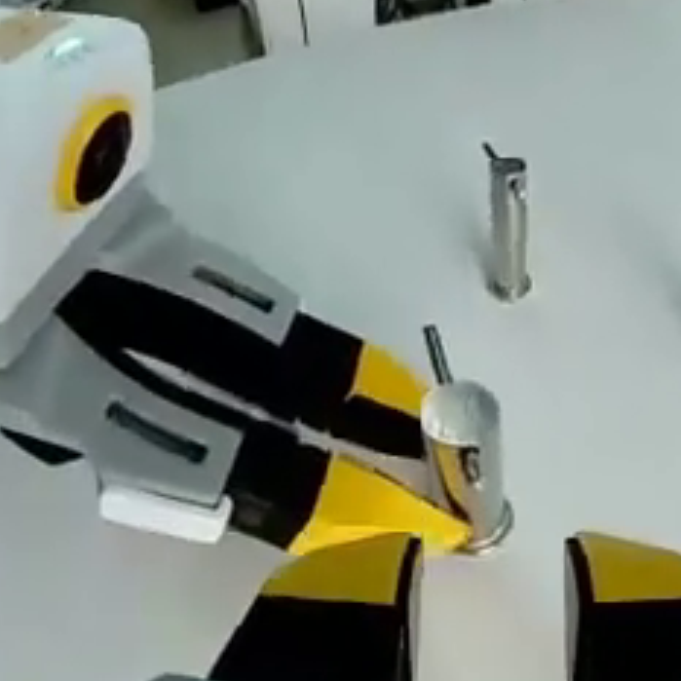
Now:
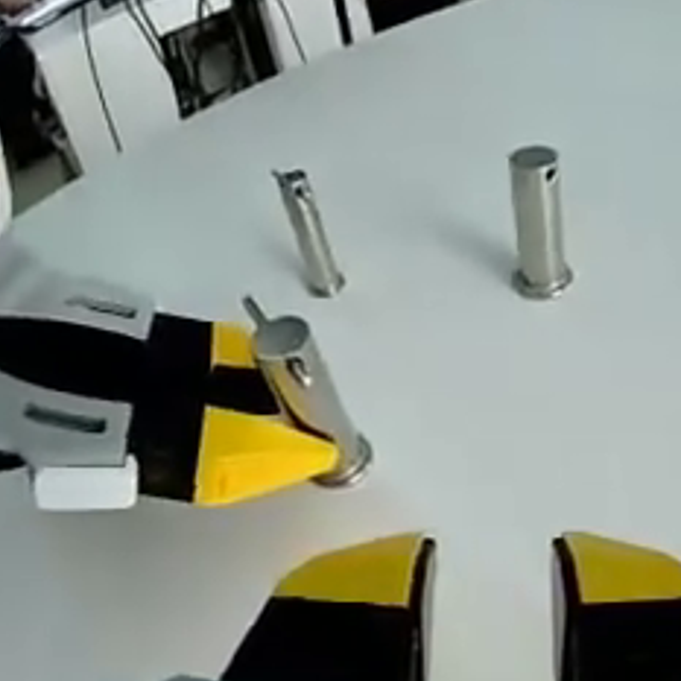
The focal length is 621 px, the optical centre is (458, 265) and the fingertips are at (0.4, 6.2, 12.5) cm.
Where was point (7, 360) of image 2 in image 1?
[102, 337]
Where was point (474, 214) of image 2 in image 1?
out of view
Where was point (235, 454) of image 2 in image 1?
[356, 525]
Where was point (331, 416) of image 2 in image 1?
[487, 496]
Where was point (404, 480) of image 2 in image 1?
[538, 553]
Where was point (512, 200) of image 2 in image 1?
out of view
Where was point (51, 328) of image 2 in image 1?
[166, 303]
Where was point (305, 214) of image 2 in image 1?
[511, 210]
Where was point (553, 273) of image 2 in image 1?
out of view
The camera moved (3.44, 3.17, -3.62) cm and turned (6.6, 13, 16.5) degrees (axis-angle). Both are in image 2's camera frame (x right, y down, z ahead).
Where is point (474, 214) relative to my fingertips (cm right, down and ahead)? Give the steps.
Same point in image 1: out of view, so can't triangulate
Estimated depth ≈ 33.8 cm
Right of the camera = (x − centre x) × depth ÷ focal length = (474 − 458) × 33.8 ÷ 621 = 0.9 cm
Down from the camera = (y − centre y) × depth ÷ focal length = (214 − 265) × 33.8 ÷ 621 = -2.8 cm
From the fingertips = (right, down, depth) − fingertips = (0.9, -2.8, 33.8) − (0.4, 6.2, 12.5) = (0.5, -9.0, 21.3) cm
Is that point where the fingertips would close? no
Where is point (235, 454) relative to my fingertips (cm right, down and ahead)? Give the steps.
Same point in image 1: (356, 525)
Lens distortion: significant, but it mostly cancels in the depth
Without the rotation = (356, 525) rotated by (-6.6, -13, -16.5) degrees = (295, 672)
Disparity in y = 672 − 454 = 218 px
Pixels from centre = 672 − 265 = 407 px
Depth = (focal length × move down − pixels from centre × move ahead) ÷ disparity = (621 × 3.17 − 407 × (-3.62)) ÷ 218 = (1968.57 − (-1473.34)) ÷ 218 = 3441.91 ÷ 218 = 15.8 cm
Right of the camera ≈ -6.2 cm
Down from the camera ≈ 5.2 cm
From the fingertips = (right, down, depth) − fingertips = (-6.2, 5.2, 15.8) − (0.4, 6.2, 12.5) = (-6.6, -1.0, 3.3) cm
Is that point where the fingertips would close? no
